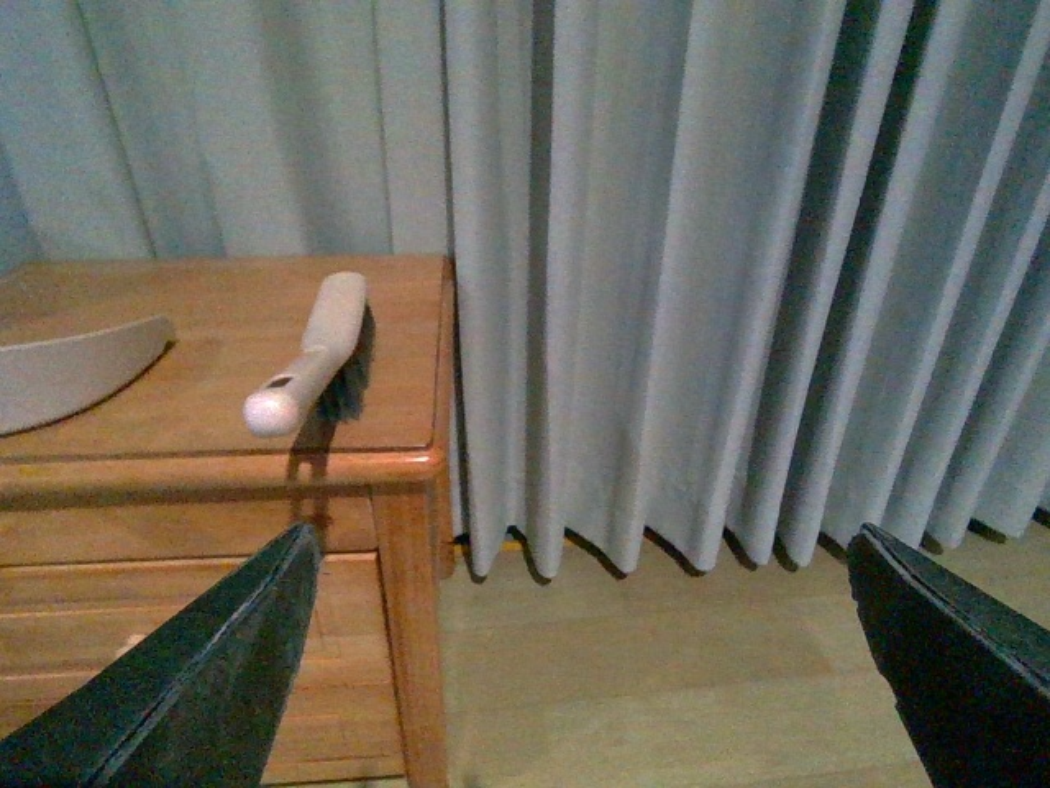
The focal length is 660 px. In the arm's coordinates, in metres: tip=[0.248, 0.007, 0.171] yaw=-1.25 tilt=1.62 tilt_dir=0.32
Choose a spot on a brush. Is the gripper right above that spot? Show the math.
Brush: pixel (312, 363)
Where the gripper would land: below the image
Offset right in the image ≈ -0.143 m
Offset up in the image ≈ 0.291 m
Image right, in the arm's axes = (cos(yaw), sin(yaw)) = (cos(-1.25), sin(-1.25)) = (0.315, -0.949)
Image up, in the arm's axes = (-sin(yaw), cos(yaw)) = (0.949, 0.315)
Move = offset right · image right + offset up · image up = -0.143 · (0.315, -0.949) + 0.291 · (0.949, 0.315) = (0.231, 0.227) m
Target = tip + move = (0.248, 0.007) + (0.231, 0.227) = (0.479, 0.234) m
Distance to move = √(0.231² + 0.227²) = 0.324 m
Lined up (within 0.02 m)? 0.324 ≥ 0.02, so no
